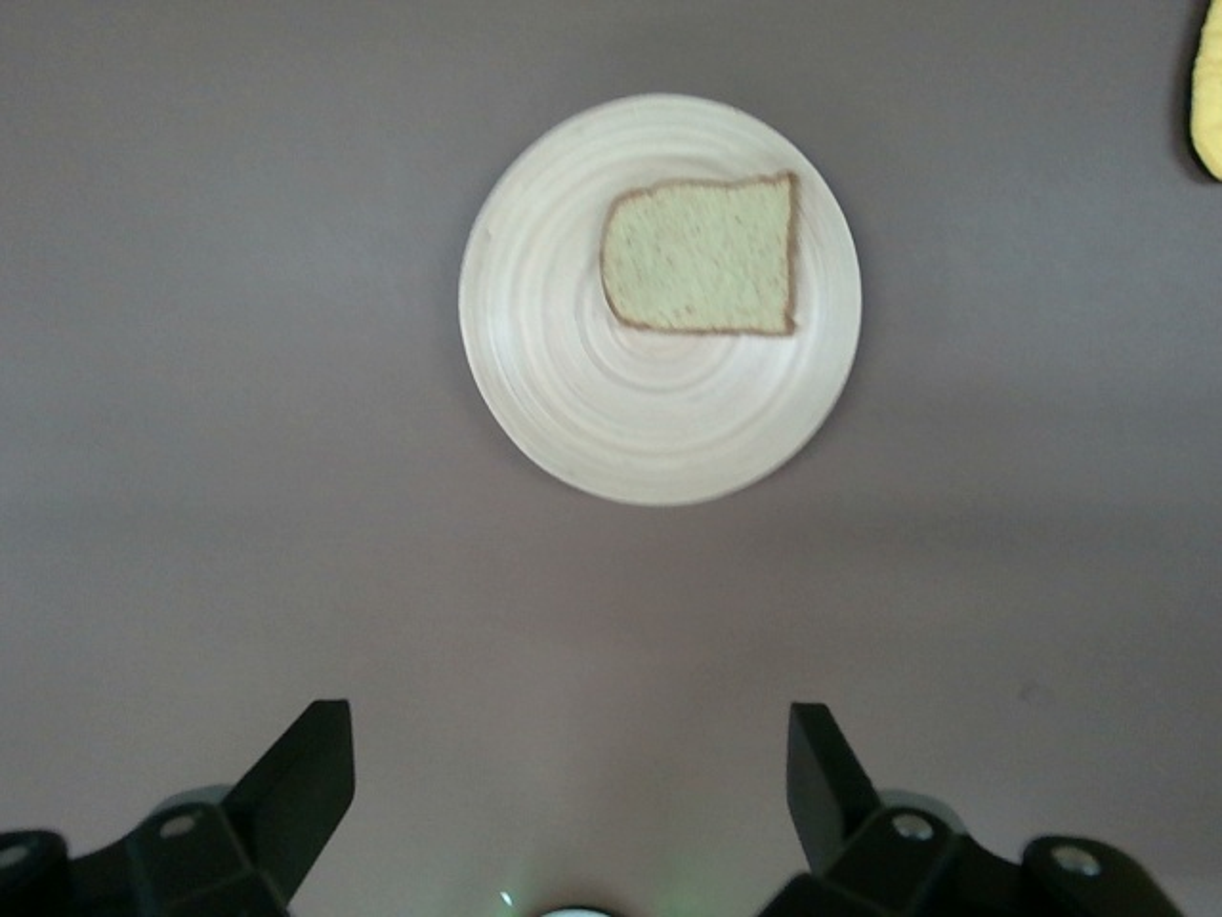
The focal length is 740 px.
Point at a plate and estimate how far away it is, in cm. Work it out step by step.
Pixel: (646, 419)
Edge pixels: (660, 96), (660, 505)
Size in the image = 505 - 96 = 409 px
True size ~ 30.4 cm
Distance = focal length * true size / size in the image = 740 * 30.4 / 409 = 55.0 cm
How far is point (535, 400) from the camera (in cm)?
59.5
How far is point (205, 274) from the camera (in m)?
0.617
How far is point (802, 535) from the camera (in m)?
0.625
